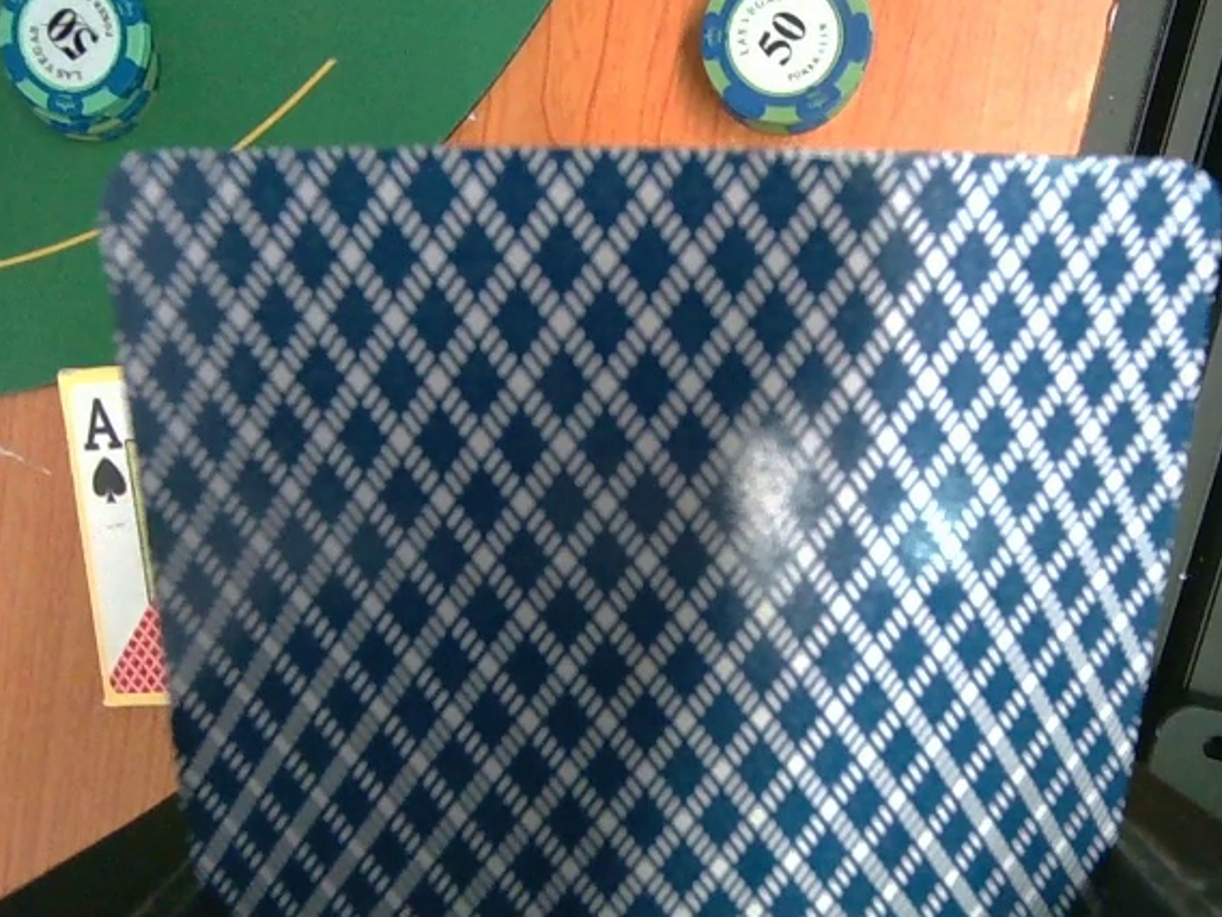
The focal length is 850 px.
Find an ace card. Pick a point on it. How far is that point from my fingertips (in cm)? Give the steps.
Where the fingertips would meet: at (675, 707), depth ≈ 9.5 cm
Ace card: at (106, 476), depth ≈ 21.8 cm
Forward = object depth - fingertip depth = 21.8 - 9.5 = 12.3 cm
Right of the fingertips ≈ -14.8 cm
Down from the fingertips ≈ -1.5 cm
Total distance = sqrt(forward^2 + right^2 + down^2) = sqrt(12.3^2 + (-14.8)^2 + (-1.5)^2) = 19.3 cm
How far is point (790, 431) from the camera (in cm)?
4.3
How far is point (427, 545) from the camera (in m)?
0.045
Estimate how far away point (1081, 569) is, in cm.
4.7
